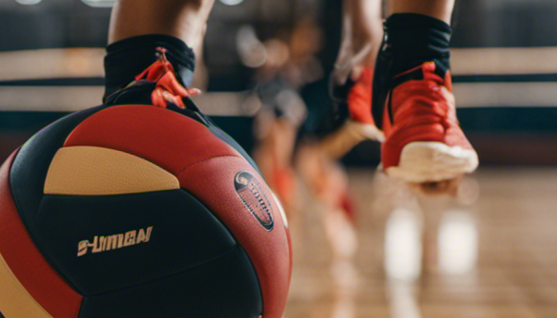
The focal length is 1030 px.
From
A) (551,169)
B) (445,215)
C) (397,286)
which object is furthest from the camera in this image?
(551,169)

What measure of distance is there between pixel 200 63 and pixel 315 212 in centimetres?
587

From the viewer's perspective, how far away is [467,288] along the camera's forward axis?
3.51 meters

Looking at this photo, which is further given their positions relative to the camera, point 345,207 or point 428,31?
point 345,207

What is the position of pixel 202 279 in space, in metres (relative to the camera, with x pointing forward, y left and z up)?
(1.45, 0.11, -0.17)

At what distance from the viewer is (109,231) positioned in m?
1.42

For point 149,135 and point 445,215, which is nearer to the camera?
point 149,135

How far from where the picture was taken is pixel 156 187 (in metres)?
1.46

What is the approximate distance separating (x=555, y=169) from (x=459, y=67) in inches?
71.4

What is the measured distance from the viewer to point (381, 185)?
9.46 metres

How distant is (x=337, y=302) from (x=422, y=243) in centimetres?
205

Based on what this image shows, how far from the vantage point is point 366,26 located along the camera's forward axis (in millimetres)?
2336

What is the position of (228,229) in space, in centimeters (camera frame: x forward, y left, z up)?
(150, 7, -10)

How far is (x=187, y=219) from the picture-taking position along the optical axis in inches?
57.4

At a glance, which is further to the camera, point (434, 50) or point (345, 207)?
point (345, 207)

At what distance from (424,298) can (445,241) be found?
6.51 feet

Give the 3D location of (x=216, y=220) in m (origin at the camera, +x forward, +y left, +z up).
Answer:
(1.49, 0.09, -0.09)

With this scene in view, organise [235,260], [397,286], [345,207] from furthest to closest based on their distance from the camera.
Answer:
[345,207], [397,286], [235,260]

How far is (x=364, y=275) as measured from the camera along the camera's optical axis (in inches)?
152

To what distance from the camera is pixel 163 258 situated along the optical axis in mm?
1421

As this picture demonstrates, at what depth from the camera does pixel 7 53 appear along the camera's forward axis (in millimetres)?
14928

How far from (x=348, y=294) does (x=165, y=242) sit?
1995 millimetres

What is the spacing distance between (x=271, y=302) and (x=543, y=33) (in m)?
14.0
